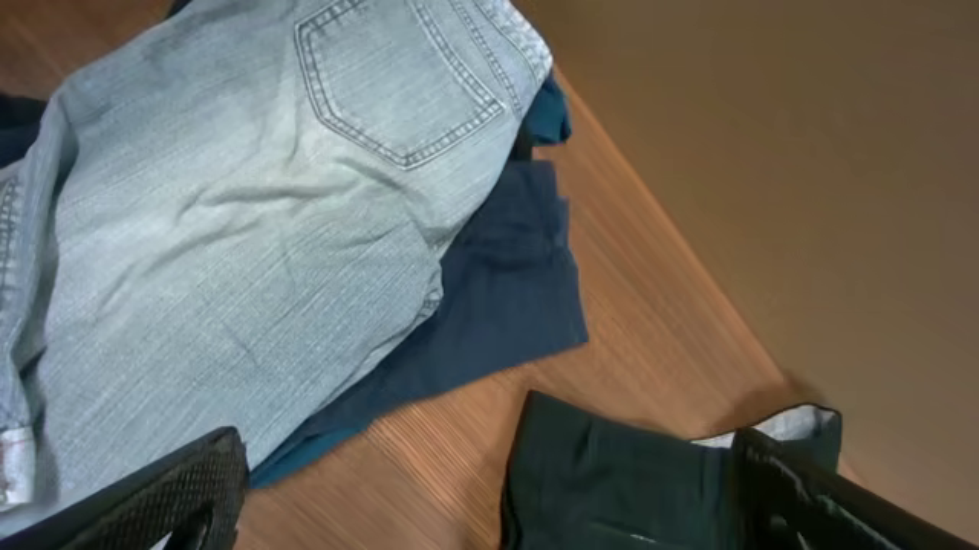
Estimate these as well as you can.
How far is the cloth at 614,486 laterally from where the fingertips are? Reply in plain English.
11.0 centimeters right or so.
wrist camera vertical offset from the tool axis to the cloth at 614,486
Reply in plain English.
28.9 centimeters down in the wrist view.
